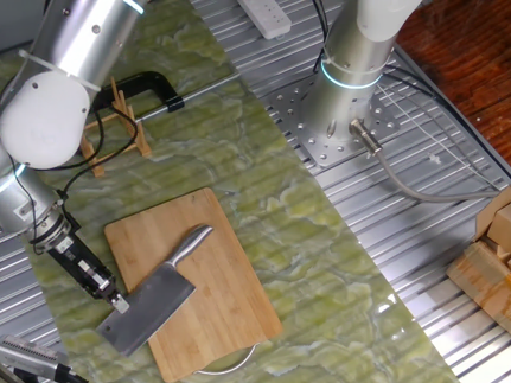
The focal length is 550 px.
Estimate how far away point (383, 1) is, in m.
0.885
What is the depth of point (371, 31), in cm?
94.9
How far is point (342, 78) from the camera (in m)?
1.067
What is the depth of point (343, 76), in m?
1.061
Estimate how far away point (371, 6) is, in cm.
89.1
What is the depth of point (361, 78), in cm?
105.8
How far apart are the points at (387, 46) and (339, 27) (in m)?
0.095
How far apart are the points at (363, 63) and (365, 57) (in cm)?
1.5
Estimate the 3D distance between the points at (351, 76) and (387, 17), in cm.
15.2
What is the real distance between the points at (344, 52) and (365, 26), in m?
0.081
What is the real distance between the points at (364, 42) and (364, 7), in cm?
8.6
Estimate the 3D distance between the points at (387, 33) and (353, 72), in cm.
10.2
